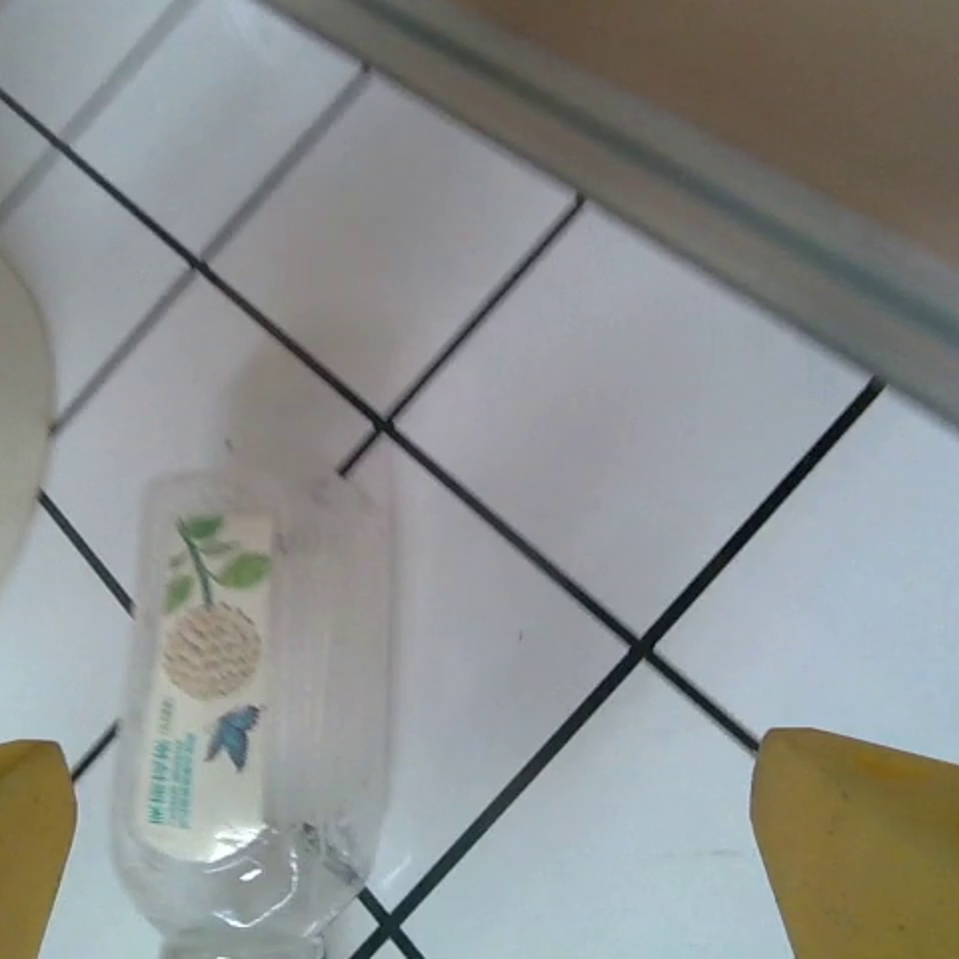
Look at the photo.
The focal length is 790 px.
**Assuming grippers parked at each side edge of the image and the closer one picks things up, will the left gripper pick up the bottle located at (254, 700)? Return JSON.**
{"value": "yes"}

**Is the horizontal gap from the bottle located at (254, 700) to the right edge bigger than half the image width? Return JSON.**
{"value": "yes"}

